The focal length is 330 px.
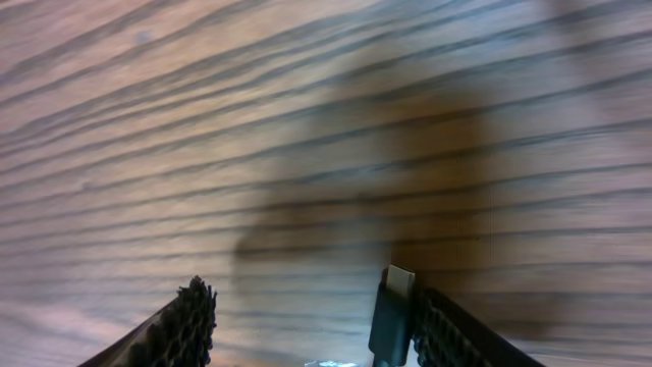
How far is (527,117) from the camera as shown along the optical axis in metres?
0.081

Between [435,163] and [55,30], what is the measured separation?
5.34 inches

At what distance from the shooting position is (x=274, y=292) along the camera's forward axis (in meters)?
0.112

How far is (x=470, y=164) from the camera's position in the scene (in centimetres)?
8.7

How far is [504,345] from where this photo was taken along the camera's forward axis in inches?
2.48

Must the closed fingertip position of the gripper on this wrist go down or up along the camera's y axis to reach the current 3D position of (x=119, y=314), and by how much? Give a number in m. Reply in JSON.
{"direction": "down", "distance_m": 0.020}

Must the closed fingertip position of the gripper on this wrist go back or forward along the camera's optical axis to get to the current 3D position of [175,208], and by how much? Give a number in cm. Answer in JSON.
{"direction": "forward", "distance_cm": 2.1}

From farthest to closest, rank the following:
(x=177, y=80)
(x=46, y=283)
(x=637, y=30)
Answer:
1. (x=46, y=283)
2. (x=177, y=80)
3. (x=637, y=30)

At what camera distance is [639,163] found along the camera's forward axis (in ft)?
0.253

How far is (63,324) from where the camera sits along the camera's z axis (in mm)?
145

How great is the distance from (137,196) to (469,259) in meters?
0.113

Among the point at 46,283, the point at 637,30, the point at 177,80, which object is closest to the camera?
the point at 637,30

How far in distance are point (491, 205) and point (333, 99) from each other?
0.052m

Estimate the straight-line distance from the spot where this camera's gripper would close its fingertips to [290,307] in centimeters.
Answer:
2.1

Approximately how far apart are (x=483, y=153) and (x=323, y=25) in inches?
2.15

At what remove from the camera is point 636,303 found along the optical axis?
0.273 ft

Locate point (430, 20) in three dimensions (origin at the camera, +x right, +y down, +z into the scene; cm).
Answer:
(2.7, -4.1, 8.3)

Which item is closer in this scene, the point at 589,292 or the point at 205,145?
the point at 589,292

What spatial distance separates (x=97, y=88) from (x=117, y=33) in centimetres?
2.1

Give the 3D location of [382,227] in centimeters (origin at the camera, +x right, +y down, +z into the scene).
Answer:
(1.7, 1.3, 9.7)

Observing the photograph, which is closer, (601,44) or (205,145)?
(601,44)

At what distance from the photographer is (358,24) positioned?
0.088 m

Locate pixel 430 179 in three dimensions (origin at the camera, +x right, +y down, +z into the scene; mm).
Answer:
(29, -1, 91)

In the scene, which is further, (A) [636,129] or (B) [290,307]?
(B) [290,307]

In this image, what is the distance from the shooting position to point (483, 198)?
88 mm

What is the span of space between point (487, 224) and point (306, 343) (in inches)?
2.77

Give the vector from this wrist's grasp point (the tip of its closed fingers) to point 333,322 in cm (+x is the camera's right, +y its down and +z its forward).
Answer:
(0.4, 1.1, 1.3)
